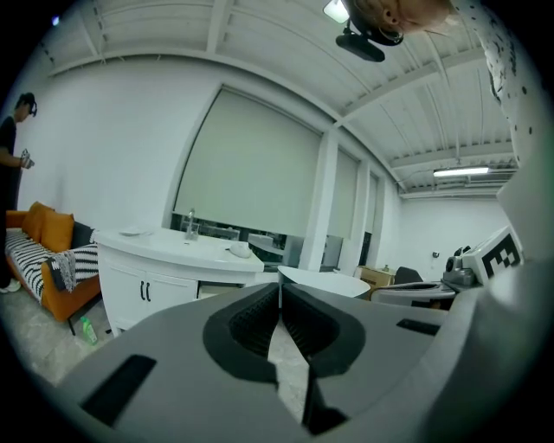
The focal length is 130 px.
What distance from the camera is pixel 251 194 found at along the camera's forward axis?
1.540 metres

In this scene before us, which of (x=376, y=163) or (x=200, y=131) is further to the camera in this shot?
(x=376, y=163)

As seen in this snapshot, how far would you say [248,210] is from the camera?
1.537 metres

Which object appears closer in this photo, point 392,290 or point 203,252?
point 392,290

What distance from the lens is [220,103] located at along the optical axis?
4.130ft

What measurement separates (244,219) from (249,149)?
876 mm

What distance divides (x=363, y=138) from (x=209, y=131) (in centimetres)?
271.7

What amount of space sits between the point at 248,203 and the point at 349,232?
2.077 meters

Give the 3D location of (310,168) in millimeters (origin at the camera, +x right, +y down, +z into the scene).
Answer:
(498, -794, 1924)

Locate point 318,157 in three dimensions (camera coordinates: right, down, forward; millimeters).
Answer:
(681, -1028, 2016)

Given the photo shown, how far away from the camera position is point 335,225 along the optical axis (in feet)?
7.428

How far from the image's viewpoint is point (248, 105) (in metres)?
1.423

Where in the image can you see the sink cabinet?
(156, 259)

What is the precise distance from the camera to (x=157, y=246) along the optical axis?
1.906ft

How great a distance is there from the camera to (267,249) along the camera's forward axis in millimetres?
1735

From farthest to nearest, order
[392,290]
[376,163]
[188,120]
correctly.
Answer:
[376,163] → [188,120] → [392,290]

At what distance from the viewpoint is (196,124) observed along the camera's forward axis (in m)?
1.050

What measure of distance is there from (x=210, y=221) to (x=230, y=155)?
2.658 ft
